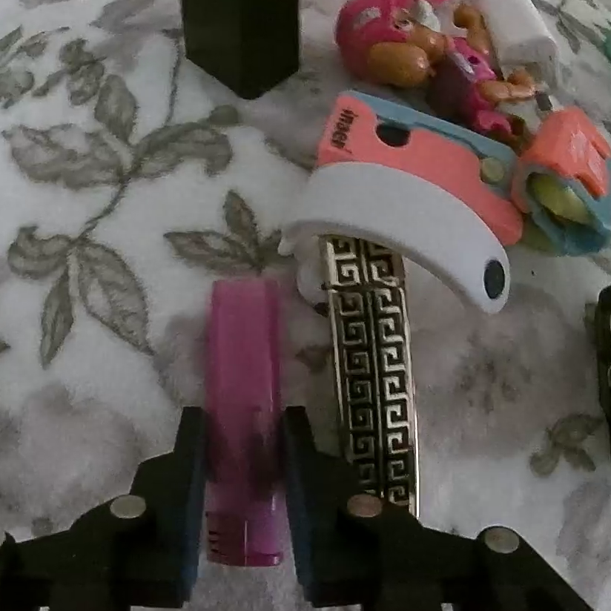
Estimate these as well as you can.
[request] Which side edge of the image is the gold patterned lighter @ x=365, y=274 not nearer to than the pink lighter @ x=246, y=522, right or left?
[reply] Left.
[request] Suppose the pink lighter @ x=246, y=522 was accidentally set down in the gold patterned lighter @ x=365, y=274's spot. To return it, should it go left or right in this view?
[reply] Left.
